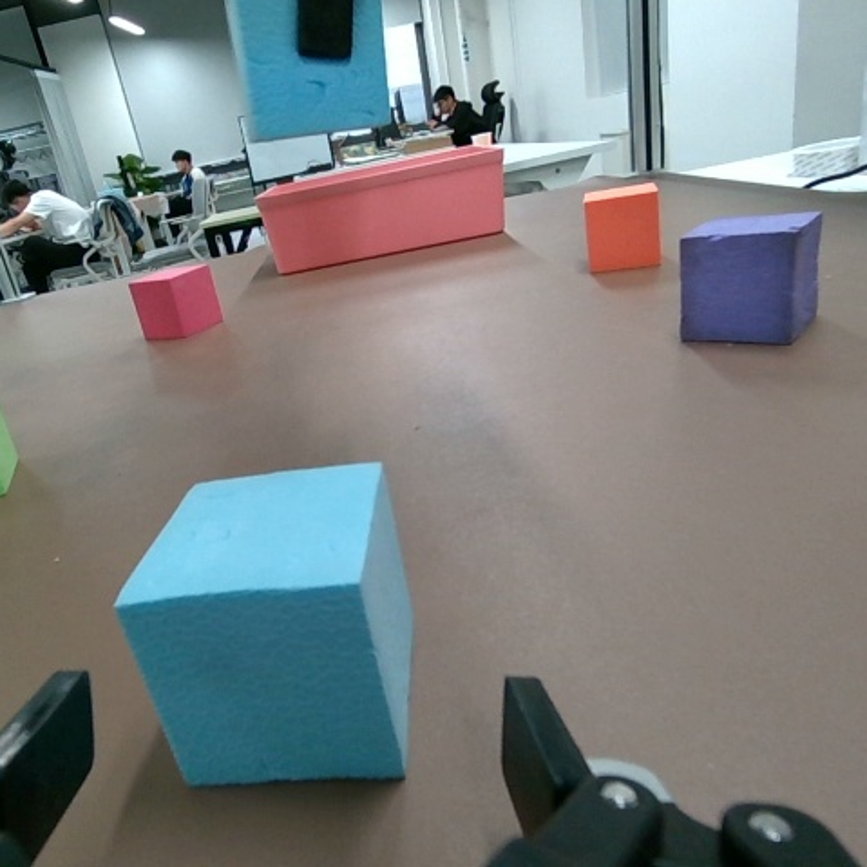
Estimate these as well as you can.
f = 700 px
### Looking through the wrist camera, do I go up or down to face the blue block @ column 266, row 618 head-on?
Nudge it up.

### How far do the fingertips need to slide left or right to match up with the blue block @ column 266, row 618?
Close to 8 mm to the left.

